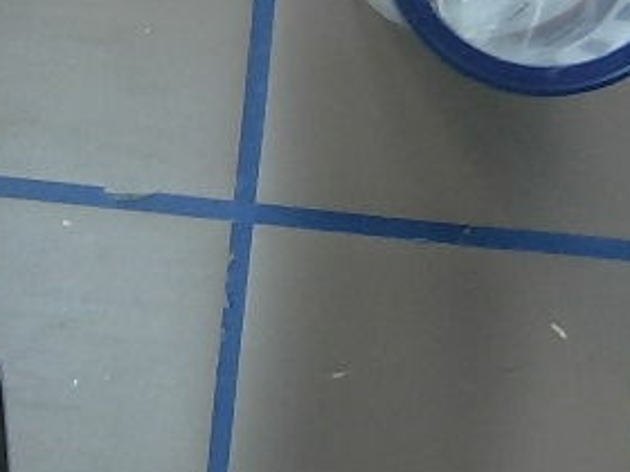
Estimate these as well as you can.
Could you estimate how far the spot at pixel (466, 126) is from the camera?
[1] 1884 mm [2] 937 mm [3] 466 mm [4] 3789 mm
3
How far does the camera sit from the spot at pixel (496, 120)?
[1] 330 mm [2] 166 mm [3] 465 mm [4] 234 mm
3
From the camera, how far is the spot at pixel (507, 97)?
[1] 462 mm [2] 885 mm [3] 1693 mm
1
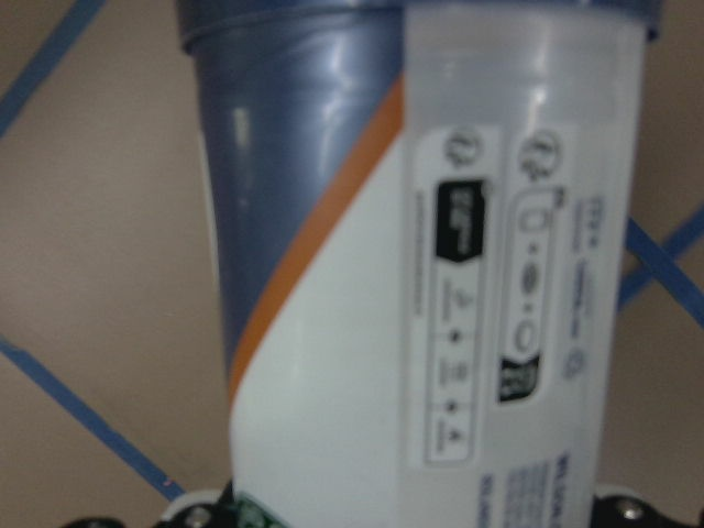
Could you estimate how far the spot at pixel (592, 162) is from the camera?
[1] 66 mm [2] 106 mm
2
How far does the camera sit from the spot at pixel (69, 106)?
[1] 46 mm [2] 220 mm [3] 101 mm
2
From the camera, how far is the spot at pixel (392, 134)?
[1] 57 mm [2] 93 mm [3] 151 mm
2
